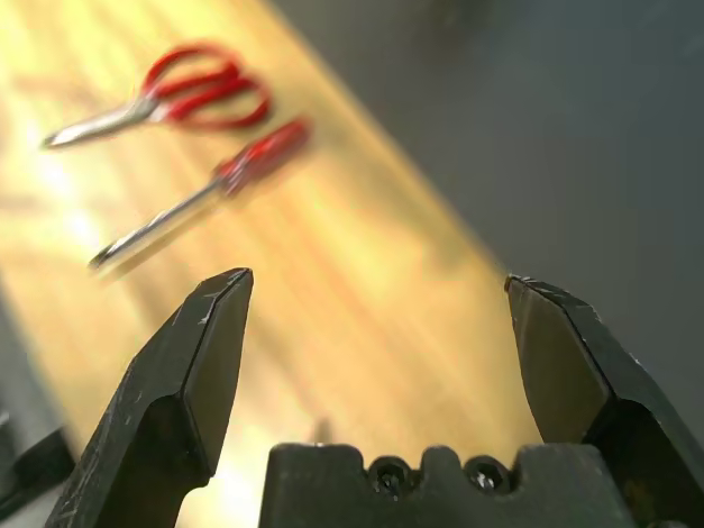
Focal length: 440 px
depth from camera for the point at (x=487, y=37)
Around 10.8 in.
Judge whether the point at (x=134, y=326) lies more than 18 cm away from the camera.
yes
